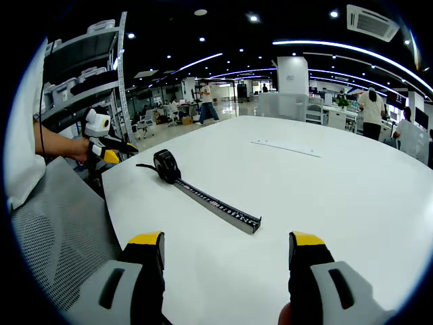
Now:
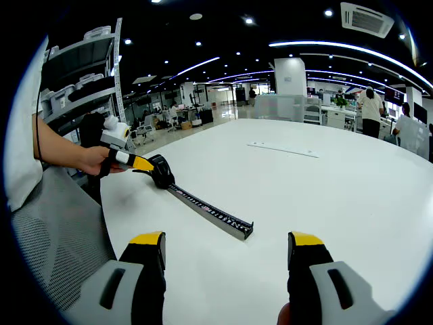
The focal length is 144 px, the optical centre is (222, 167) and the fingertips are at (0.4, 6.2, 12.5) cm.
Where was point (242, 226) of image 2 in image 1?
[250, 220]
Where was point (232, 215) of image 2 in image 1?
[240, 210]
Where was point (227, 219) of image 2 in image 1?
[236, 213]
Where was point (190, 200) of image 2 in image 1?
[197, 195]
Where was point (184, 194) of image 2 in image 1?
[191, 189]
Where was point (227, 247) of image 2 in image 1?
[233, 242]
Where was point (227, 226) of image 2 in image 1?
[235, 220]
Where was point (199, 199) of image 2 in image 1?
[206, 194]
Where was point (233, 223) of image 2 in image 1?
[242, 217]
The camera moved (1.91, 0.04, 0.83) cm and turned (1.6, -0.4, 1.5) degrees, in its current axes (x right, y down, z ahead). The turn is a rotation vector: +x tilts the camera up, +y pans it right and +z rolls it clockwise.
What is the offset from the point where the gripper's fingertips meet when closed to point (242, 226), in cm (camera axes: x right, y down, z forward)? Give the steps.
Match in image 1: (250, 220)
Lens distortion: small
Without the rotation = (250, 220) rotated by (-1.6, 0.4, -1.5) degrees = (253, 224)
Parallax in x = 253 − 242 = 11 px
Pixels from centre = 253 − 222 = 31 px
Depth = (focal length × move right − pixels from centre × move ahead) ÷ parallax = (144 × 1.91 − 31 × 0.83) ÷ 11 = (275.04 − 25.73) ÷ 11 = 249.31 ÷ 11 = 22.7 cm
Right of the camera ≈ 3.3 cm
Down from the camera ≈ 9.9 cm
Offset = (right, down, depth) − fingertips = (3.3, 9.9, 22.7) − (0.4, 6.2, 12.5) = (2.9, 3.7, 10.2) cm
Would closing now pinch that exact spot? no
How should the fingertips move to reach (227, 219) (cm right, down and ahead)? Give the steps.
Match in image 1: (236, 213)
Lens distortion: too large to triangulate
Estimated depth ≈ 24.2 cm
Right of the camera ≈ 0.8 cm
Down from the camera ≈ 9.1 cm
Offset = (right, down, depth) − fingertips = (0.8, 9.1, 24.2) − (0.4, 6.2, 12.5) = (0.4, 2.9, 11.7) cm
Would closing now pinch that exact spot? no
